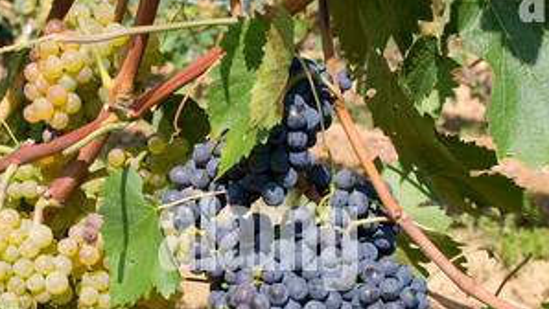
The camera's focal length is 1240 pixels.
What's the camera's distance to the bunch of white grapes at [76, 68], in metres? 0.832 m.
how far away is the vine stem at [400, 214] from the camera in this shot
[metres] 0.756 m.
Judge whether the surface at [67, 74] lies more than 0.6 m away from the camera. Yes.
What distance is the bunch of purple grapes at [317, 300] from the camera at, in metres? 0.750 m.
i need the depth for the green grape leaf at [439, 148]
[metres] 0.807 m.
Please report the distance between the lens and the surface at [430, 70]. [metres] 0.783 m.
